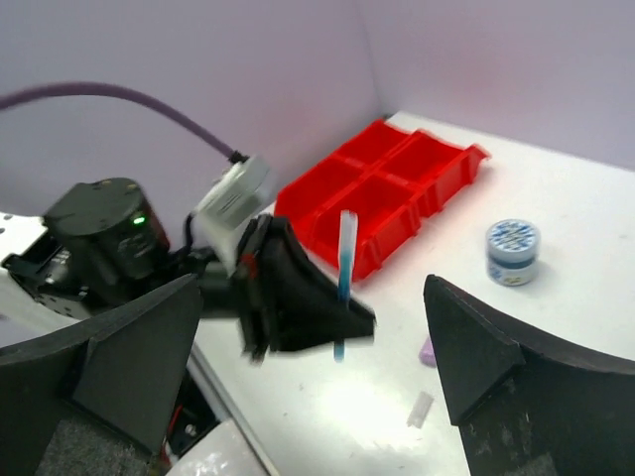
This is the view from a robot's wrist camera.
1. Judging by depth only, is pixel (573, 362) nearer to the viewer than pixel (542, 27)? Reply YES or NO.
YES
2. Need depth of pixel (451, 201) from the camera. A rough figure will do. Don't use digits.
seventy centimetres
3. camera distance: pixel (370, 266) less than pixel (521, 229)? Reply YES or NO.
NO
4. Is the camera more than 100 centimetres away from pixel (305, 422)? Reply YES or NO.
NO
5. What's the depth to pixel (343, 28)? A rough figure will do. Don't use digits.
eighty-six centimetres
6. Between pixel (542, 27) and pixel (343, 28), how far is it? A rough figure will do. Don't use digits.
forty-two centimetres
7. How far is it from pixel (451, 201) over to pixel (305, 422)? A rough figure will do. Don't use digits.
forty-four centimetres
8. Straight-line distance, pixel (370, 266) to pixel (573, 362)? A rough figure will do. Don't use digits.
fifty-five centimetres
